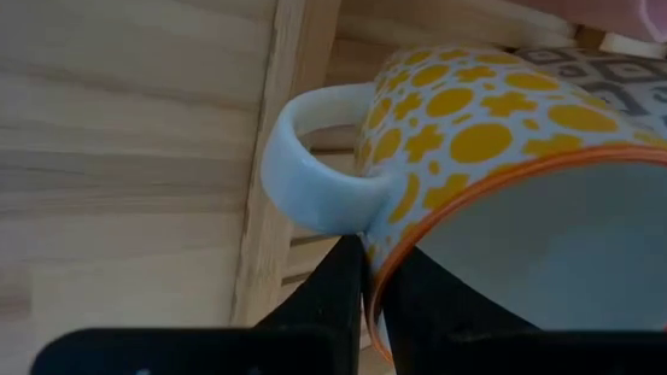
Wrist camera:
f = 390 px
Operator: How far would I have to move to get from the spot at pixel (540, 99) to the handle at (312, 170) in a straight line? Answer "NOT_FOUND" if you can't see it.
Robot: 2.1 inches
